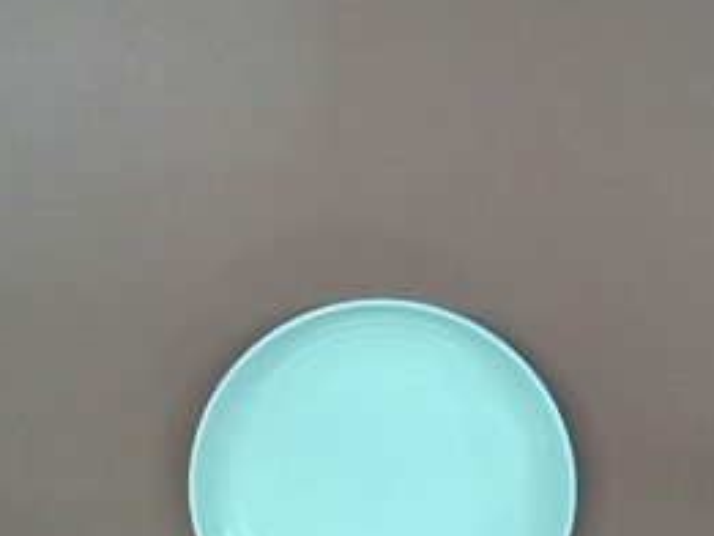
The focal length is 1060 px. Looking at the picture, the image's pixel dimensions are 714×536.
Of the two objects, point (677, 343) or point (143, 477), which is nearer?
point (677, 343)

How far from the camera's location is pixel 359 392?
55.3 cm

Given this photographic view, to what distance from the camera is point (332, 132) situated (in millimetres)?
552

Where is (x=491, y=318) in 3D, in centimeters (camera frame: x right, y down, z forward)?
(7.1, 2.7, 54.9)

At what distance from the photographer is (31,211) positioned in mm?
573

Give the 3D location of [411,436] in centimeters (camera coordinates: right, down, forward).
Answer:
(3.0, 8.9, 55.3)

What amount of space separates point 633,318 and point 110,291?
0.902 feet

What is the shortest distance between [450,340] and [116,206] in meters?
0.188

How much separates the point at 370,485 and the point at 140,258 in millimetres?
170

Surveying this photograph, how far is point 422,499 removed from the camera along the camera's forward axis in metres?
0.555

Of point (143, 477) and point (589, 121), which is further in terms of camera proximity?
point (143, 477)

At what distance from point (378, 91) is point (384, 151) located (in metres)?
0.031

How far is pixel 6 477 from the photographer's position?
58.5 centimetres

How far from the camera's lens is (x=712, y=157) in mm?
532

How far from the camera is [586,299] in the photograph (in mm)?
543

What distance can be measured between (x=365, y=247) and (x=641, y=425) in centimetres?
17.2

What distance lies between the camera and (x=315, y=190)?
1.822ft

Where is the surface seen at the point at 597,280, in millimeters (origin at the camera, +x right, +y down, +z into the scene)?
(125, 7, 542)

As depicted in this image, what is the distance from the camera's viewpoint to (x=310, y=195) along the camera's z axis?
556 mm

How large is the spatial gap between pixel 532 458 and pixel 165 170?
24.2 cm
